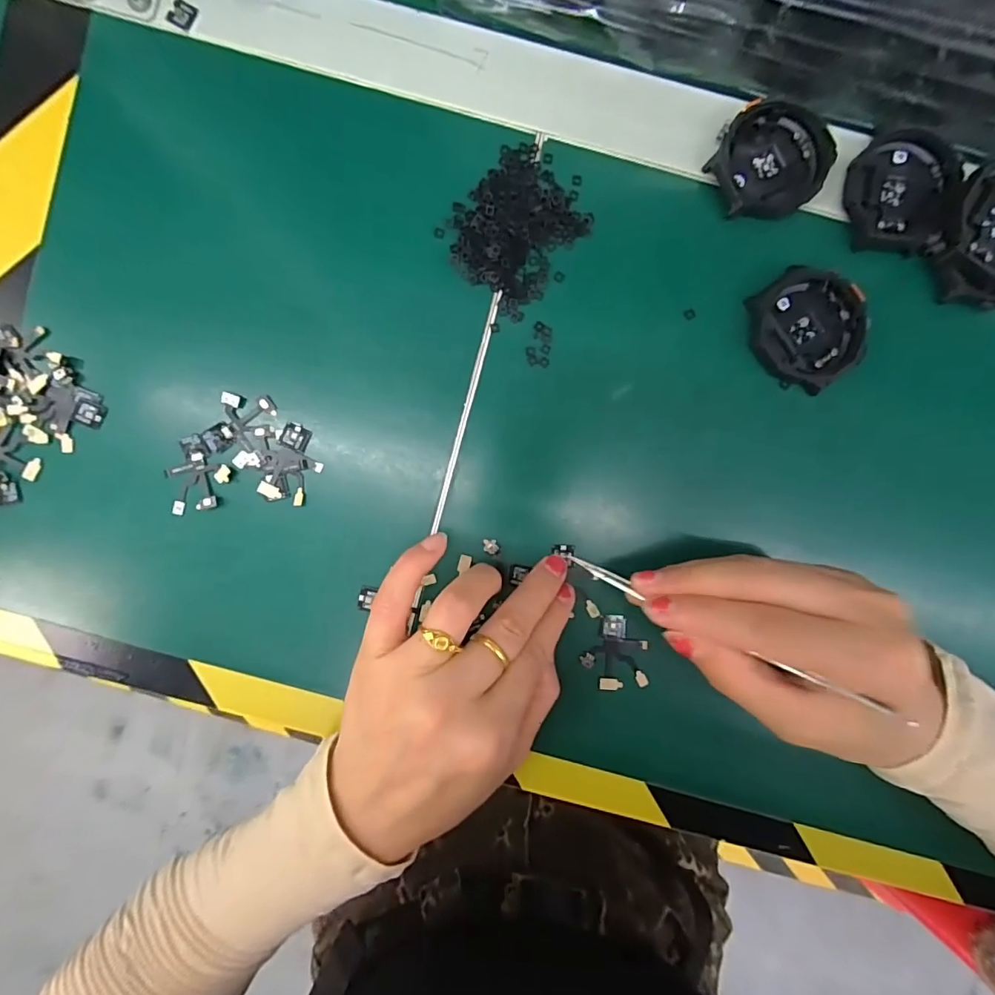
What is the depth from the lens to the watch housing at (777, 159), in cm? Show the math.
Edges: (707, 161), (835, 161)
Real span across the view ≈ 5.8 cm
Span in pixels = 835 − 707 = 128 px
Focal length ≈ 500 px
Depth = focal length × real span / span in pixels = 500 × 5.8 / 128 = 22.7 cm
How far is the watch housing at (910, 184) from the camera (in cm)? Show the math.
Edges: (902, 128), (902, 255)
Real span across the view ≈ 5.8 cm
Span in pixels = 255 − 128 = 127 px
Depth = focal length × real span / span in pixels = 500 × 5.8 / 127 = 22.8 cm
